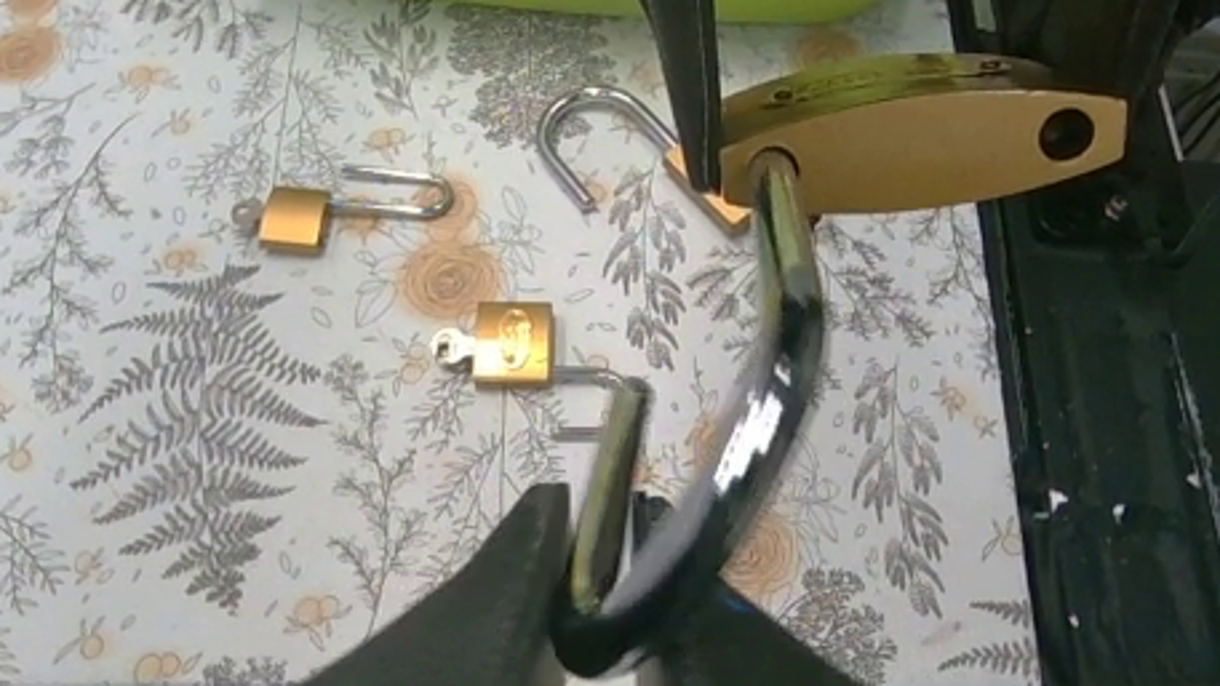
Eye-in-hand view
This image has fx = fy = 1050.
wondering how long the brass padlock at x=892, y=132 is
Answer in centimetres. Reply in plain English.
The estimate for the length of the brass padlock at x=892, y=132 is 5.7cm.
Where along the depth axis is the brass padlock at x=892, y=132, counting from the camera? Answer in centimetres. Reply in plain English.
The brass padlock at x=892, y=132 is at a depth of 14.9cm.
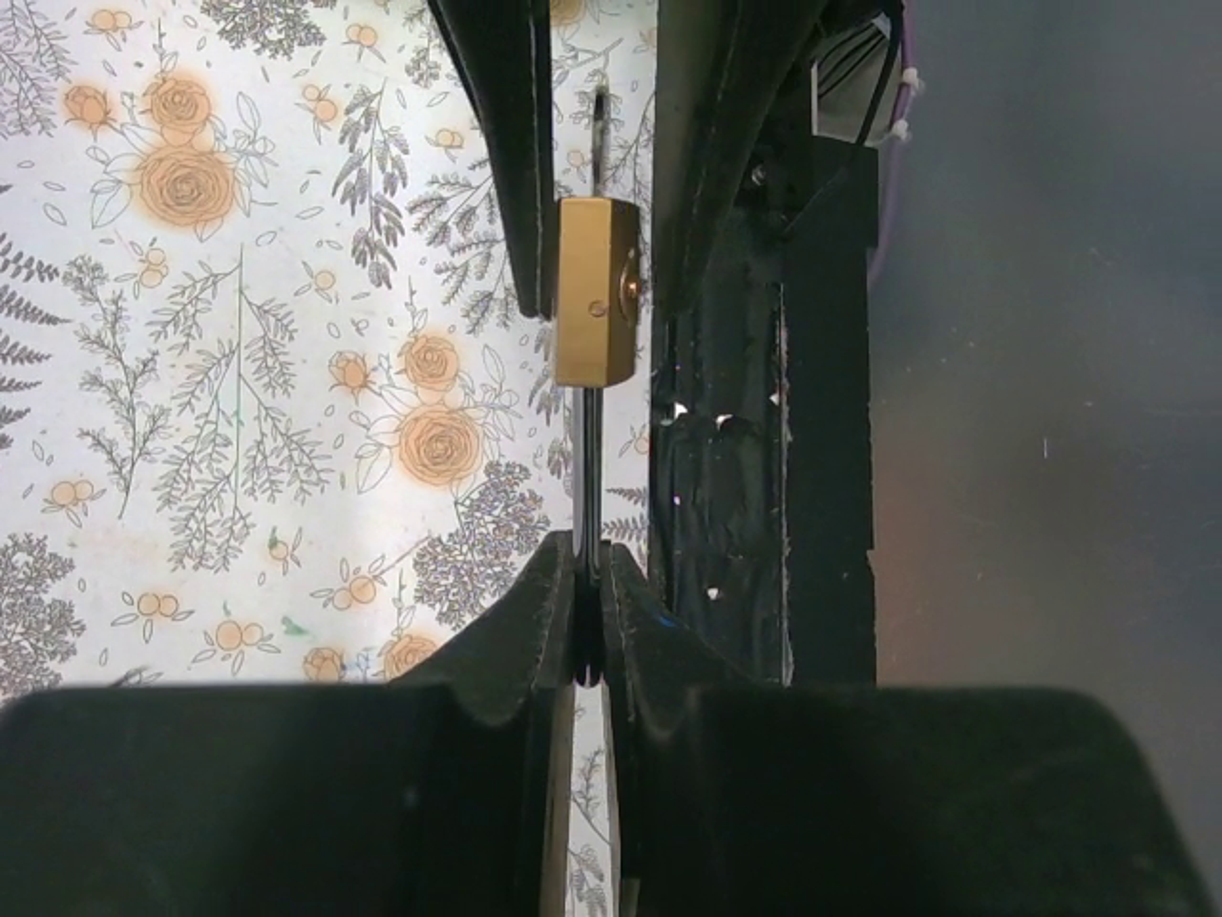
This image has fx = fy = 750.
Where along the depth axis is the brass padlock, counting from the camera? Answer in centimetres. Reply in plain English.
The brass padlock is at a depth of 10.3cm.
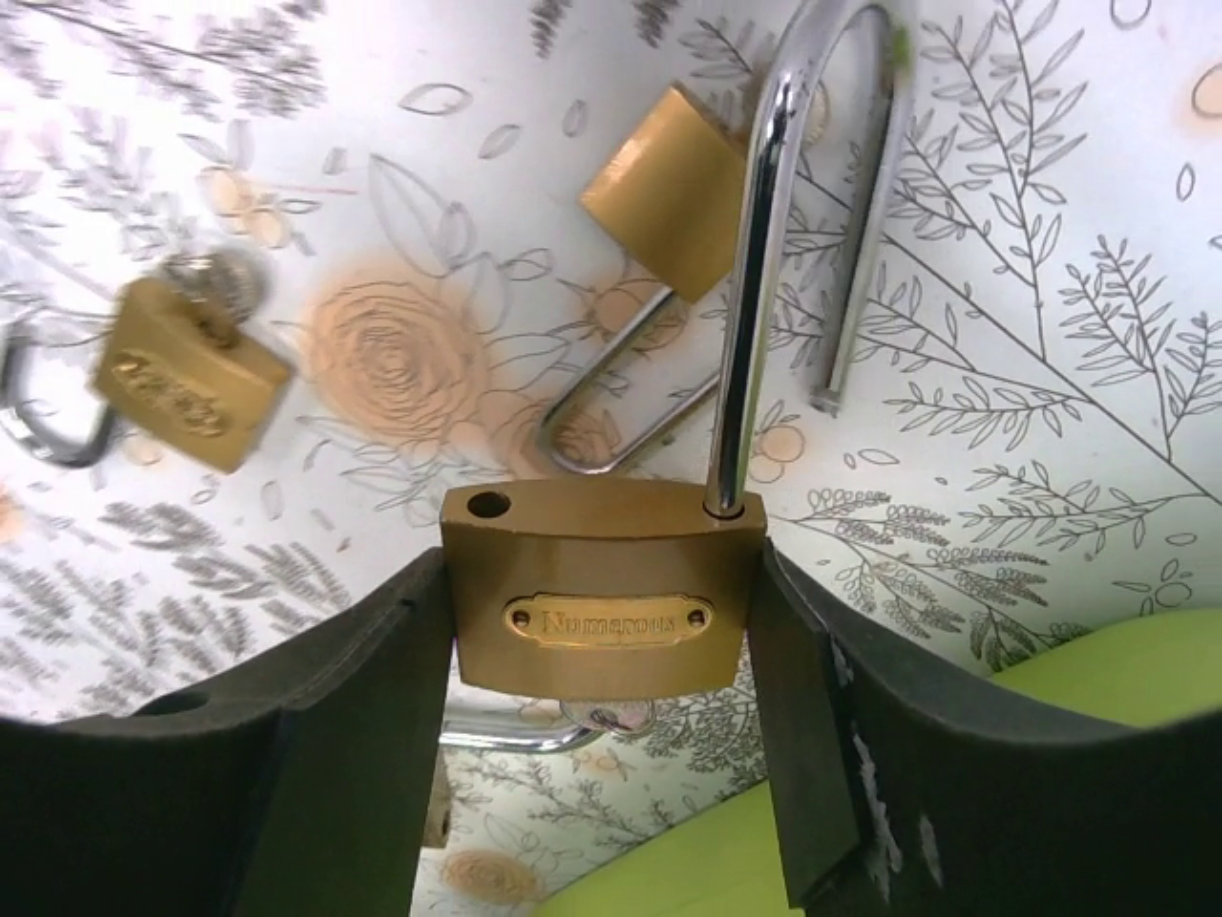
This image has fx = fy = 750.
Where along the depth axis is the smaller padlock at x=193, y=381, counting from the camera? Answer in centimetres. Reply in plain English.
The smaller padlock at x=193, y=381 is at a depth of 16.4cm.
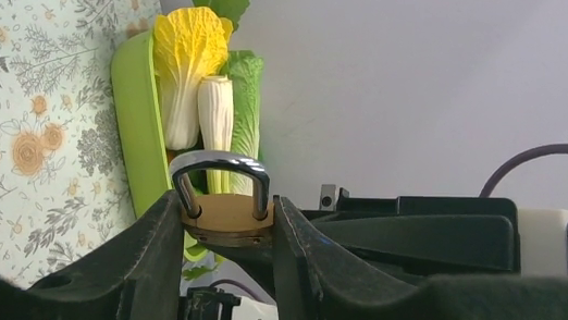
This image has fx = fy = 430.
Where along the depth axis is the brass padlock, counting from the camera? Answer in centimetres. Reply in plain English.
The brass padlock is at a depth of 14.2cm.
